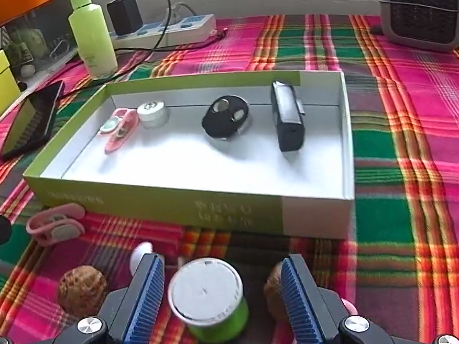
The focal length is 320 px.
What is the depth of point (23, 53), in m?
0.56
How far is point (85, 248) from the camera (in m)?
0.21
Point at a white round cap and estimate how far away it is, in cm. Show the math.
Location: (205, 292)
Endpoints: (177, 317), (233, 267)
Span in the image = √((233 − 177)² + (317 − 267)²) = 75 px
Physical span ≈ 3.4 cm
Depth = focal length × physical span ÷ span in the image = 320 × 3.4 ÷ 75 = 14.5 cm
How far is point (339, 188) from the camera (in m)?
0.20
